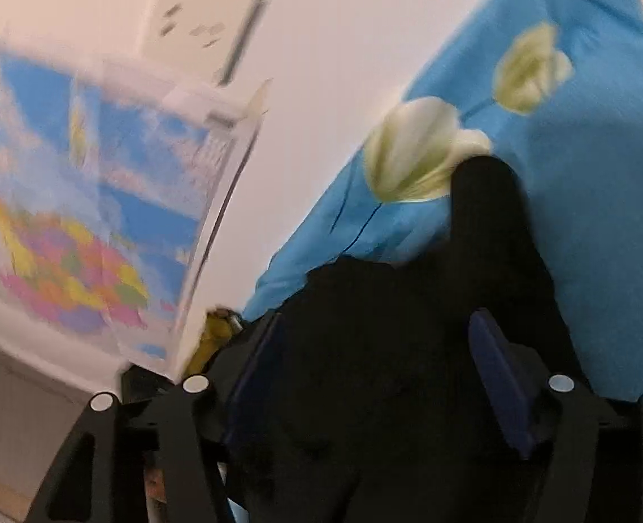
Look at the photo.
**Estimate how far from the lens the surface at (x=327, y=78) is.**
approximately 252 mm

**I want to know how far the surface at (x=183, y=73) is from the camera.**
approximately 246 mm

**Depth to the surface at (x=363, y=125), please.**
approximately 285 mm

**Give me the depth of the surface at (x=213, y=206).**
approximately 374 mm

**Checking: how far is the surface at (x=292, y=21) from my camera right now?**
approximately 213 mm

